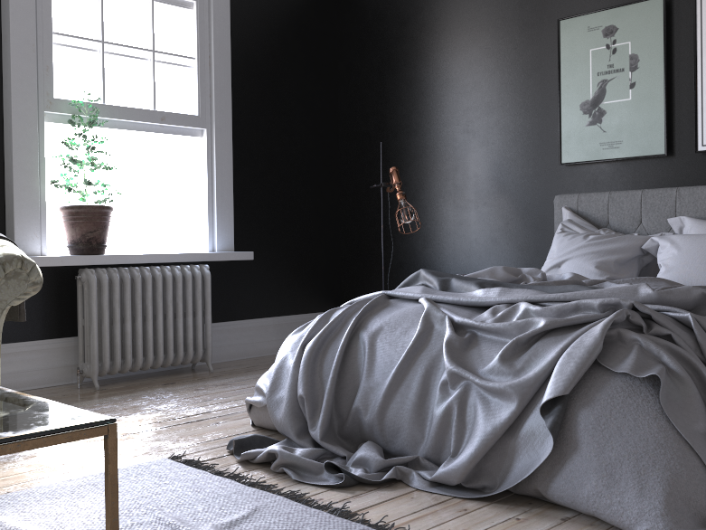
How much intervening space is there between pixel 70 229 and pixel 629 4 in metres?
4.16

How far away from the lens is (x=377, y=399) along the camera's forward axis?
350cm

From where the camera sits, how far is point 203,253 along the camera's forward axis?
6.13m

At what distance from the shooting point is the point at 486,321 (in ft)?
11.3

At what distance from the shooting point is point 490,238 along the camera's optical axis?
6.50 meters

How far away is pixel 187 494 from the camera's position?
3.08m

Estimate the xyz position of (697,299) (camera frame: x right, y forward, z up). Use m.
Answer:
(1.36, 3.23, -0.14)

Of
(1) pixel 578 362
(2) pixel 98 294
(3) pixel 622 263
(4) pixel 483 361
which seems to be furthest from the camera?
(2) pixel 98 294

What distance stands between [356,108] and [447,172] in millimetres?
1225

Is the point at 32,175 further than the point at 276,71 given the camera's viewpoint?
No

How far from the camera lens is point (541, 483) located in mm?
2927

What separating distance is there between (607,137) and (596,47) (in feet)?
2.13

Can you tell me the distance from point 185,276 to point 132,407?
140cm

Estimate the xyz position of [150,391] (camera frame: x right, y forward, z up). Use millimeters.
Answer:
(-1351, 5301, -842)

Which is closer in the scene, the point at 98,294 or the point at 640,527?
the point at 640,527

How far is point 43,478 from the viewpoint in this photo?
331 centimetres

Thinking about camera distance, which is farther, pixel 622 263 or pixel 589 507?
pixel 622 263

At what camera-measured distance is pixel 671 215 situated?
5339 mm

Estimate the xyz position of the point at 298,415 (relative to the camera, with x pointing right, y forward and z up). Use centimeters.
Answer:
(-25, 368, -69)

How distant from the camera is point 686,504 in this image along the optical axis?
101 inches

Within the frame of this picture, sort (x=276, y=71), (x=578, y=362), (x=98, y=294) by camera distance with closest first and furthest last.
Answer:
(x=578, y=362) < (x=98, y=294) < (x=276, y=71)

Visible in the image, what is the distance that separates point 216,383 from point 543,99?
3222 millimetres

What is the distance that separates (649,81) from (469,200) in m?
1.68
